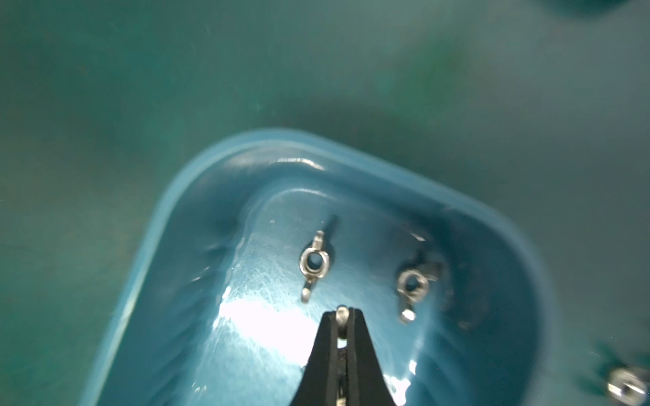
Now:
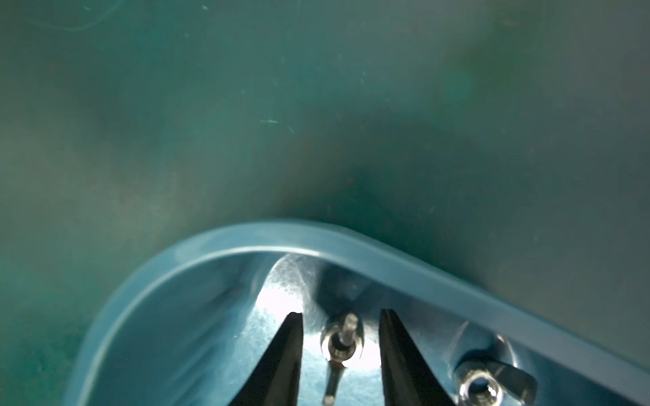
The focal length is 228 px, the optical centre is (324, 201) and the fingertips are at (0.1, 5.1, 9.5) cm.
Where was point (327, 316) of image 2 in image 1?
[303, 246]
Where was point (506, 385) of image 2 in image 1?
[426, 272]
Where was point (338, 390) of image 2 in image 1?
[312, 300]
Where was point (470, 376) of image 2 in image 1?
[404, 278]
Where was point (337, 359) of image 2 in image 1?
[311, 273]
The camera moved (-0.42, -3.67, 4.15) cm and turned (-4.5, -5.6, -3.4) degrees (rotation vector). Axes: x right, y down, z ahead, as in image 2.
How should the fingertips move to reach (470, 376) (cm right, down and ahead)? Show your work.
Match in image 1: (404, 278)
Lens distortion: small
Corrected for the turn = (404, 278) rotated by (4.5, 5.6, 3.4) degrees = (423, 266)
Parallax in y = 266 - 376 = -110 px
Pixels from centre = 266 - 201 = 65 px
Depth = (focal length × move down - pixels from centre × move ahead) / parallax = (228 × (-3.67) - 65 × 4.15) / (-110) = (-836.76 - 269.75) / (-110) = -1106.51 / (-110) = 10.1 cm
Right of the camera ≈ 6.5 cm
Down from the camera ≈ 7.3 cm
From the fingertips = (right, down, depth) - fingertips = (6.5, 7.3, 10.1) - (0.1, 5.1, 9.5) = (6.4, 2.2, 0.6) cm
Between the fingers? no
